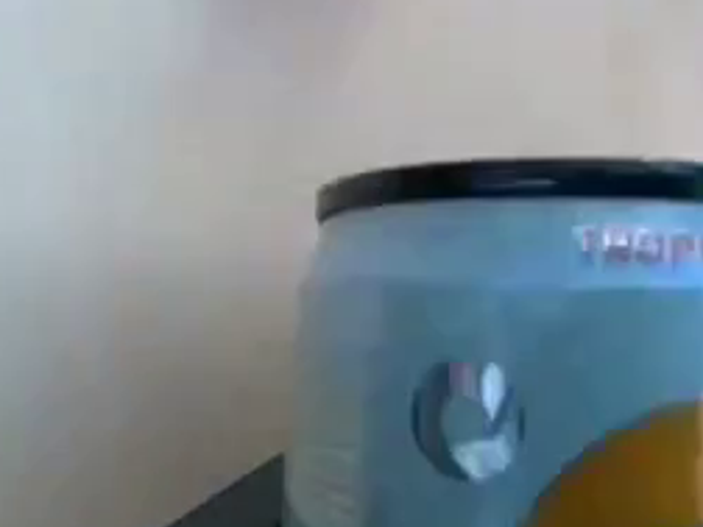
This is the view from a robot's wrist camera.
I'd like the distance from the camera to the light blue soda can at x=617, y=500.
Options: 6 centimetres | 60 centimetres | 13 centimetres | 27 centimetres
6 centimetres
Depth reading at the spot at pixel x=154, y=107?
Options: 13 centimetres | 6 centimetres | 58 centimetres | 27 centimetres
13 centimetres
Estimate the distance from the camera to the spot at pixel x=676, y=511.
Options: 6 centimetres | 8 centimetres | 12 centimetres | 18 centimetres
6 centimetres
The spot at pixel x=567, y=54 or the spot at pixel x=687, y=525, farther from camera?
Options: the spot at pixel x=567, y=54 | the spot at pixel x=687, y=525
the spot at pixel x=567, y=54
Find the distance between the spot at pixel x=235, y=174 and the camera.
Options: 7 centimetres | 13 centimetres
13 centimetres
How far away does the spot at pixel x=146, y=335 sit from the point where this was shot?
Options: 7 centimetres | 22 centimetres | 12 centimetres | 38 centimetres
12 centimetres
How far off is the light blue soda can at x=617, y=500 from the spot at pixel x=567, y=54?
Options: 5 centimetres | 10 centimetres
10 centimetres
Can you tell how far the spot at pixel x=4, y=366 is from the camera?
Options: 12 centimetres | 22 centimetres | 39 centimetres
12 centimetres
